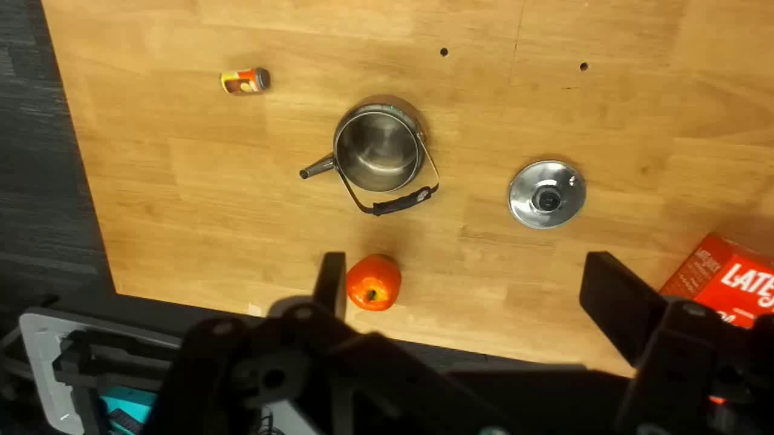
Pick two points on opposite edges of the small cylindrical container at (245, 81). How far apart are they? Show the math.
Actual size ≈ 6.1 cm
Edge pixels: (221, 84), (270, 78)
Apparent size = √((270 − 221)² + (84 − 78)²) = 49 px
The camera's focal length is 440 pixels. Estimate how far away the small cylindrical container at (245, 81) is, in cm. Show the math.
Distance from the camera = focal length × actual size ÷ apparent size = 440 × 6.1 ÷ 49 = 54.8 cm
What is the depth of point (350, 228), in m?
0.66
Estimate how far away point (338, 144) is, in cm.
52.3
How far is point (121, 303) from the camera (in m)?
1.34
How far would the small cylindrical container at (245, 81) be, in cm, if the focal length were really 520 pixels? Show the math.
Distance from the camera = focal length × actual size ÷ apparent size = 520 × 6.1 ÷ 49 = 64.7 cm
